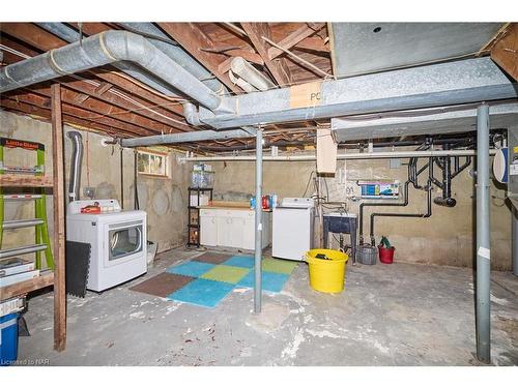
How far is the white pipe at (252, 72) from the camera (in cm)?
184.0
